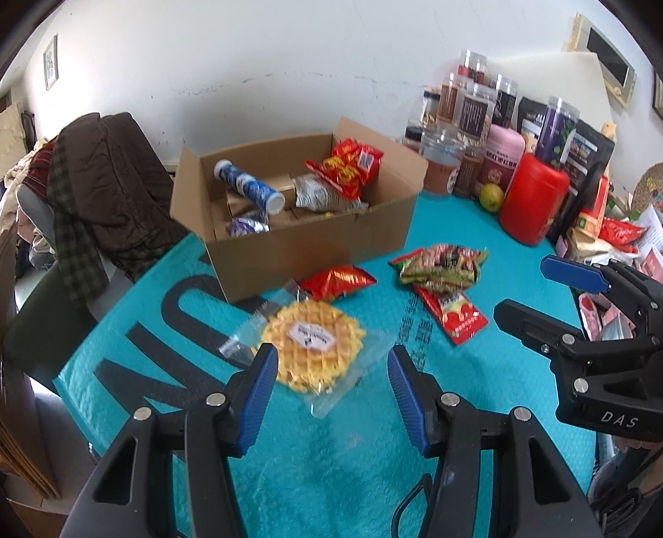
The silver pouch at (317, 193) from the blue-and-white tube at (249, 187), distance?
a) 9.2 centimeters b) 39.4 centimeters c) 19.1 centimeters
a)
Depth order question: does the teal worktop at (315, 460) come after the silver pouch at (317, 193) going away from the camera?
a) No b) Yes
a)
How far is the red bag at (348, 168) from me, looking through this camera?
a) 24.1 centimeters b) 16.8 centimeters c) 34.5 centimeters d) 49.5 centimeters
c)
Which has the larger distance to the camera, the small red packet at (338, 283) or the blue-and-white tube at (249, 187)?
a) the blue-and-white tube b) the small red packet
a)
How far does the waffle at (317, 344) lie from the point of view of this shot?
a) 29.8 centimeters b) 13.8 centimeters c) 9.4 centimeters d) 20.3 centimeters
d)
